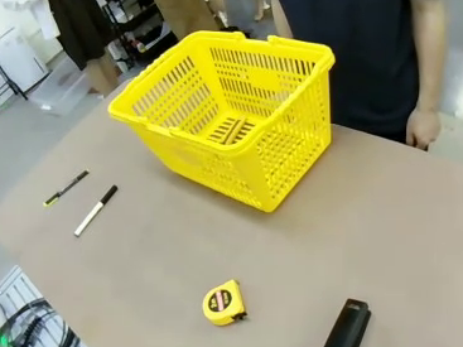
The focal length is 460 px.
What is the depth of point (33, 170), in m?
1.14
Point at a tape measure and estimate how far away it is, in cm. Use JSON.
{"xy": [223, 305], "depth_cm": 65.9}
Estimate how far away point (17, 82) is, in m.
3.68
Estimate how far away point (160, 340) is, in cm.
68.8
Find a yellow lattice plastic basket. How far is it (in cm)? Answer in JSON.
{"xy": [228, 107], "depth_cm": 94.7}
